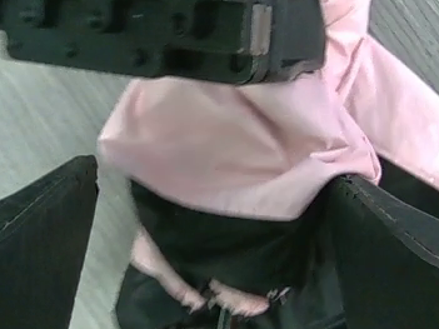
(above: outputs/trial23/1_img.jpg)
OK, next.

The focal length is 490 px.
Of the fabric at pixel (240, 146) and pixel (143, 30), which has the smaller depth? pixel (143, 30)
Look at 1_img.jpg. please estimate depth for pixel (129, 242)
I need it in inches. 8.0 inches
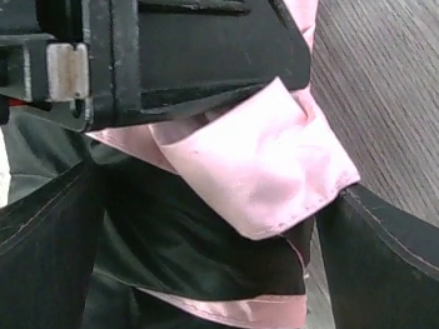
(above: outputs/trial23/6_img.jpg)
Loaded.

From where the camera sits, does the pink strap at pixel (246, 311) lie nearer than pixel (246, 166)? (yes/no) no
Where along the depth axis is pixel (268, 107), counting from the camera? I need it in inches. 4.8 inches
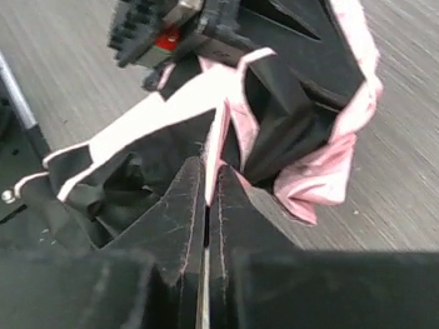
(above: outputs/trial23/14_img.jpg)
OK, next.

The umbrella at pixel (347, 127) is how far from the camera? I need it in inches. 7.6 inches
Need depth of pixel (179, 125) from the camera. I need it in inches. 6.8 inches
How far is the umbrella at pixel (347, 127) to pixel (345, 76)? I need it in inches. 0.8 inches
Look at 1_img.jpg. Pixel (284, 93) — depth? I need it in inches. 5.4 inches
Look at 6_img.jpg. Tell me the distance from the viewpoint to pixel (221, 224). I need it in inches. 5.5 inches
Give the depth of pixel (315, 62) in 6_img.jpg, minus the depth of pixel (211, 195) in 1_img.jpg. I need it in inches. 2.1 inches
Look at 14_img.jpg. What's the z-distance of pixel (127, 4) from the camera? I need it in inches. 7.5 inches
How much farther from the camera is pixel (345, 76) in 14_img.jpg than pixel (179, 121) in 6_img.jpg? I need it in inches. 3.2 inches
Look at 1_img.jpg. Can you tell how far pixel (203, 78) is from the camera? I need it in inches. 4.0 inches
